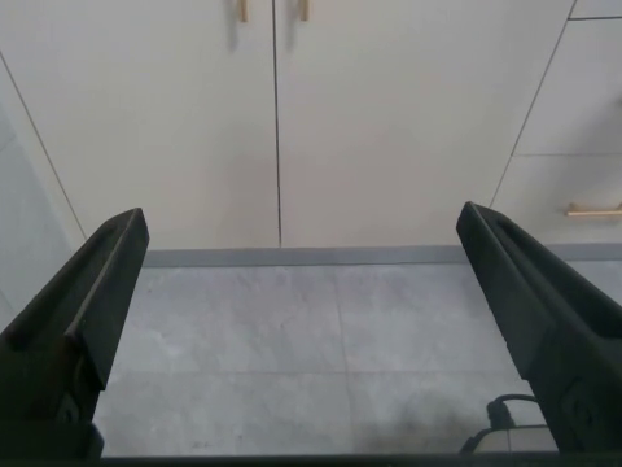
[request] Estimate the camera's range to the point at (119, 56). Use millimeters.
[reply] 587 millimeters.
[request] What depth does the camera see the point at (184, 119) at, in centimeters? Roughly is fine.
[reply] 67 centimeters.
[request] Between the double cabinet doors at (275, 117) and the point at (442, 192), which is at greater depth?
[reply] The point at (442, 192).
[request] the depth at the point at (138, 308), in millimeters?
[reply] 900 millimeters.
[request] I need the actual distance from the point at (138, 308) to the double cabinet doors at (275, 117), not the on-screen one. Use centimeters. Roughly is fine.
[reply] 53 centimeters.
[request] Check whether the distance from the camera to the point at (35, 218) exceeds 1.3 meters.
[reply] No.
